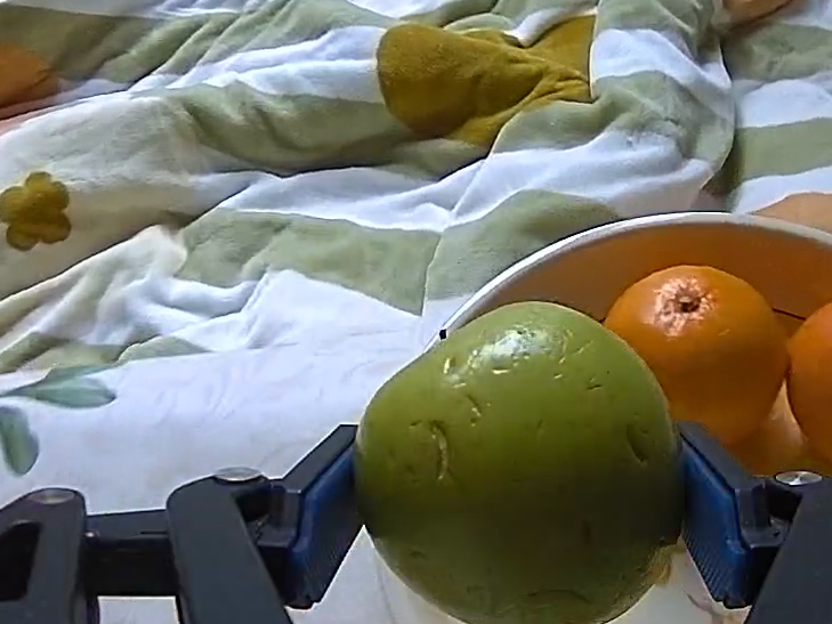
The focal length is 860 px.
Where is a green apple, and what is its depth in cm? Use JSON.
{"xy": [517, 463], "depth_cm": 11.1}
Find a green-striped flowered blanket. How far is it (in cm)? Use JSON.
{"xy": [352, 62], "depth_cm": 64.9}
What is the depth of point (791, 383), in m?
0.245
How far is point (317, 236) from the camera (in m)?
0.591
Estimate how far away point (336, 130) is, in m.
0.642
